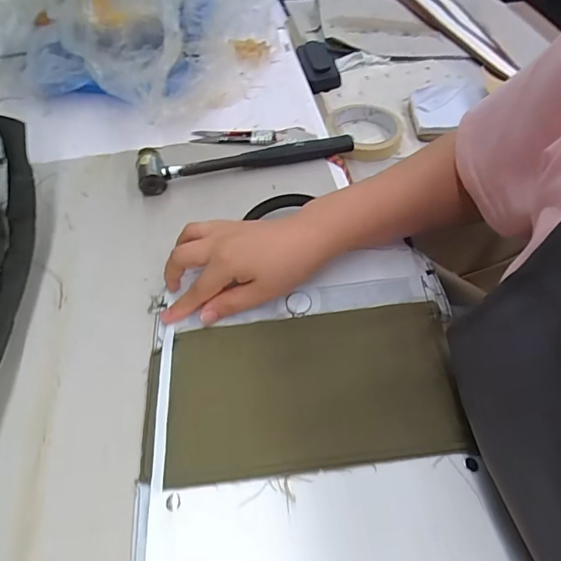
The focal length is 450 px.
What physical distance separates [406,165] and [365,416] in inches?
8.50

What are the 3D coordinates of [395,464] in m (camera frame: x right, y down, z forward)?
(0.078, 0.126, 0.310)

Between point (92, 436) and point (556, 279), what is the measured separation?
31.5cm

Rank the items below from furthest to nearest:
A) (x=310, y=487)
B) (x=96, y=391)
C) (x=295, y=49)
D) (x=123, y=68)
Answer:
(x=295, y=49) > (x=123, y=68) > (x=96, y=391) > (x=310, y=487)

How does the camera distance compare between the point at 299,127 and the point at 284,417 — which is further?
the point at 299,127

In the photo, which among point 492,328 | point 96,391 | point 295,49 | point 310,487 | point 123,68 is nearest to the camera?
point 492,328

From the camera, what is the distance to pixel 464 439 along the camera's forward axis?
1.028 ft

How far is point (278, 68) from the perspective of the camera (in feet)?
2.119

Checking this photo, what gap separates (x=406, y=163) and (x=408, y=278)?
0.329 ft

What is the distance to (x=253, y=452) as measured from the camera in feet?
1.039

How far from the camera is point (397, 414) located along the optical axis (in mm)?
320

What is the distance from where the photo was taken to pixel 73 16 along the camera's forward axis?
52.6 cm

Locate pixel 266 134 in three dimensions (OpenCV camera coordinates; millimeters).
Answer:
(-17, -173, 538)

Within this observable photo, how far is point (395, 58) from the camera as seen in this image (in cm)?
68.1

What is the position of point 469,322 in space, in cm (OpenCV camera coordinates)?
(11.6, 2.6, 27.8)

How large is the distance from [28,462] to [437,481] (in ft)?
0.933

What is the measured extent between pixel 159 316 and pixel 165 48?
288 mm

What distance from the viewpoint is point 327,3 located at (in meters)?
0.734

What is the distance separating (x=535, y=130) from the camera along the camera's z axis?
0.280 m

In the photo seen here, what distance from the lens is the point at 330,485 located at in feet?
1.002

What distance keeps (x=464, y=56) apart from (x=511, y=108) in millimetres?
448

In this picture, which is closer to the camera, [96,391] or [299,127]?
[96,391]

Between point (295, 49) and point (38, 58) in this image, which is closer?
point (38, 58)
